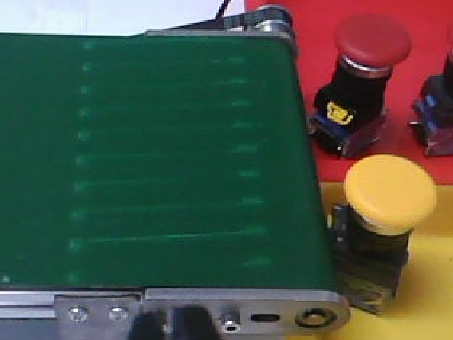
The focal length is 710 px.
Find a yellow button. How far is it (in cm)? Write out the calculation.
Pixel: (386, 188)
Edges: (364, 158), (416, 223)
Size in pixels = sqrt((416 - 364)**2 + (223 - 158)**2) = 83 px
Real size ~ 3.5 cm
Distance from the camera = focal length * real size / size in pixels = 710 * 3.5 / 83 = 29.9 cm
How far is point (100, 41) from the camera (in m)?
0.360
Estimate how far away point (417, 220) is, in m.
0.290
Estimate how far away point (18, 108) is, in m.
0.330
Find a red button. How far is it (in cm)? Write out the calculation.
Pixel: (370, 41)
Edges: (336, 40), (410, 40)
Size in pixels = 410 - 336 = 74 px
Real size ~ 3.6 cm
Distance from the camera = focal length * real size / size in pixels = 710 * 3.6 / 74 = 34.5 cm
